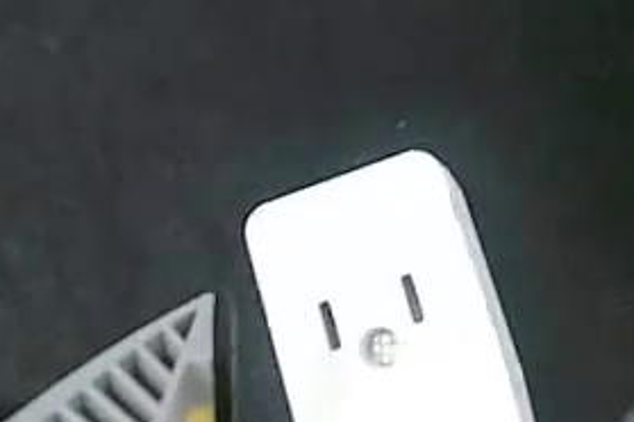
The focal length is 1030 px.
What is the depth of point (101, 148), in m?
0.158
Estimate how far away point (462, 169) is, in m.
0.160
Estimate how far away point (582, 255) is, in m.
0.162
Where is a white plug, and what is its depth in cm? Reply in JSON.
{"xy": [382, 311], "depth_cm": 13.5}
